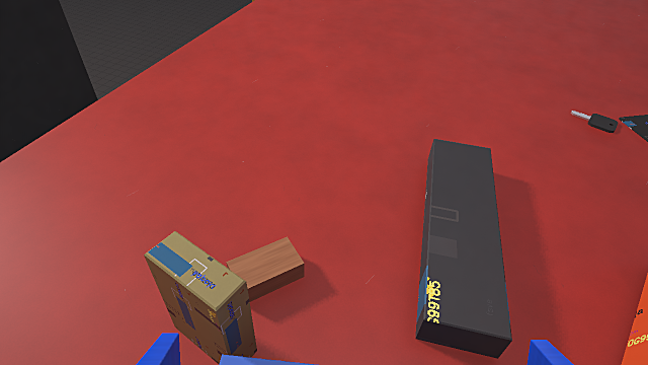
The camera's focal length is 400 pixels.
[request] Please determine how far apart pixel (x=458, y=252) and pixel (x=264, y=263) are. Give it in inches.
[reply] 4.8
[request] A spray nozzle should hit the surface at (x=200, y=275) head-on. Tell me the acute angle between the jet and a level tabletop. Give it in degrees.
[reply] 90
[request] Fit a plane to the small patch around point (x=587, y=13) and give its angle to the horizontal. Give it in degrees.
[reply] 0
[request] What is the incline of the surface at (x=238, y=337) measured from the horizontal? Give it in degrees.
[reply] 90
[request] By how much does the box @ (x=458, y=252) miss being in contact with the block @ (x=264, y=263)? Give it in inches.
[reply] 2.9
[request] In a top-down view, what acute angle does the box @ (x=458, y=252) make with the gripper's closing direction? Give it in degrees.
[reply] 77
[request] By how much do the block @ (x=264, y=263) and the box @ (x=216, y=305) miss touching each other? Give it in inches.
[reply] 0.6
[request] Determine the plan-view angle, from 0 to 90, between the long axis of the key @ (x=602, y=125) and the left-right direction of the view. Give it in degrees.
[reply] 38
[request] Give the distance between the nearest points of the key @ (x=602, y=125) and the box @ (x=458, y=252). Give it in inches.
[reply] 5.9
